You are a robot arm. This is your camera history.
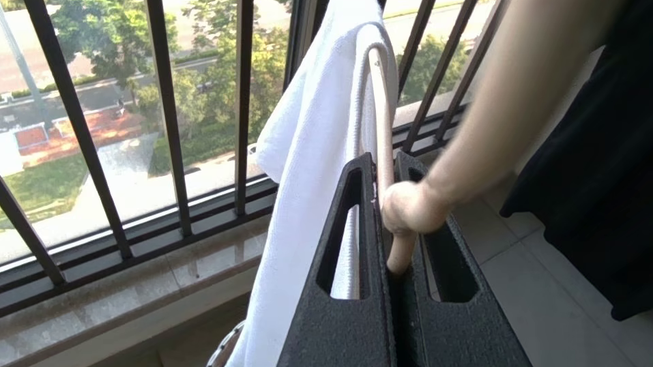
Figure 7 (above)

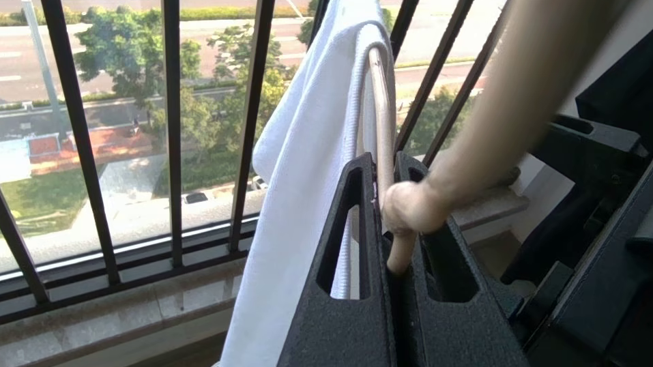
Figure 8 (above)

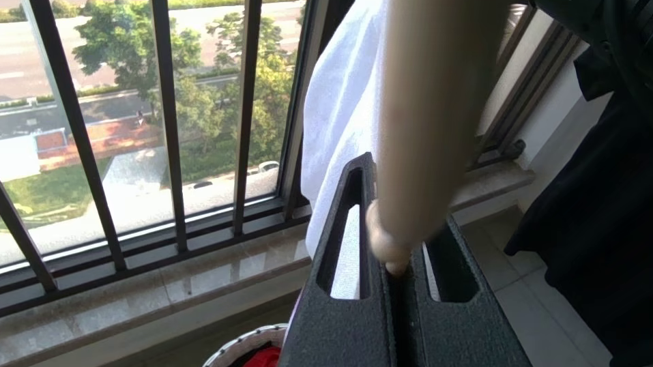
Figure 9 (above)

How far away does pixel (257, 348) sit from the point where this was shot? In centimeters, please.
85

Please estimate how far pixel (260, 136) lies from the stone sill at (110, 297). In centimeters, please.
40

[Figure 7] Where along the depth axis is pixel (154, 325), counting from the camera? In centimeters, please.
92

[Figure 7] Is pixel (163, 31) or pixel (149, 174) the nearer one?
pixel (163, 31)

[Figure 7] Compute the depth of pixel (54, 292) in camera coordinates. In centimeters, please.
76

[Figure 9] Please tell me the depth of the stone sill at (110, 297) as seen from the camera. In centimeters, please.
82

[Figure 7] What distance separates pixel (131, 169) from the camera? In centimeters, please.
71

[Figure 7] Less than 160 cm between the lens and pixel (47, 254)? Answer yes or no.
yes

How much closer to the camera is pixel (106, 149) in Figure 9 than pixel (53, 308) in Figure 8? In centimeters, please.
38

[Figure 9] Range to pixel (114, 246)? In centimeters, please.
76

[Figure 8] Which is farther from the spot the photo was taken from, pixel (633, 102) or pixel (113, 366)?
pixel (113, 366)

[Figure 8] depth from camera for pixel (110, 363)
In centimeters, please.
108

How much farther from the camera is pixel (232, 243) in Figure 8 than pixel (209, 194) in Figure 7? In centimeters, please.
33

